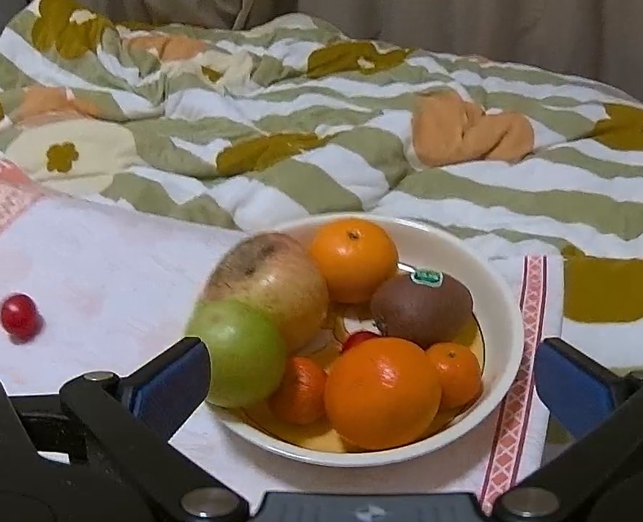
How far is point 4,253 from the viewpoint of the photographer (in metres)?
0.429

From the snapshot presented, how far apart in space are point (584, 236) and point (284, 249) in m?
0.533

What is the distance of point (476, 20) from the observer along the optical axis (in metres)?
1.280

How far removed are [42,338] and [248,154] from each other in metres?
0.566

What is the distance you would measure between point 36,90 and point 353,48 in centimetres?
74.2

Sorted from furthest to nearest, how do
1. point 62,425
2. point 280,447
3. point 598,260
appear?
point 598,260 > point 280,447 > point 62,425

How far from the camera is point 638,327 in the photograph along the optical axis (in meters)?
0.439

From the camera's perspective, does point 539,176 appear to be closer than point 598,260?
No

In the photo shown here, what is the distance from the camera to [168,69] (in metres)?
1.078

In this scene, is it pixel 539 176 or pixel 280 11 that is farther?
pixel 280 11

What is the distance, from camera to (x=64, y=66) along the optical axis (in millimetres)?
1114

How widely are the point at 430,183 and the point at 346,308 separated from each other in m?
0.514

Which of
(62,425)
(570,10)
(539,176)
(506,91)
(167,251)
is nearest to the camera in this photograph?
(62,425)

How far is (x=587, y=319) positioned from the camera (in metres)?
0.470

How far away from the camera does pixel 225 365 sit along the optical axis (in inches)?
9.85

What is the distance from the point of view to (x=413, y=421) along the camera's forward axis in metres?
0.251

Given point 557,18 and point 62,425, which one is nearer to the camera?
point 62,425

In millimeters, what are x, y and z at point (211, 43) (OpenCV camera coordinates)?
(-273, -516, 1224)

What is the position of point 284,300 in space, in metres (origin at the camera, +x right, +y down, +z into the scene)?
(-0.020, 0.021, 0.293)

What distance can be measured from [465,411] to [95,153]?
0.817 meters

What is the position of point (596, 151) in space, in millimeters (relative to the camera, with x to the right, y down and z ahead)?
(474, -184, 847)

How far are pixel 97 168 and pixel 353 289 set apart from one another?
697 mm

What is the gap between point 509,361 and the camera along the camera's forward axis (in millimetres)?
284
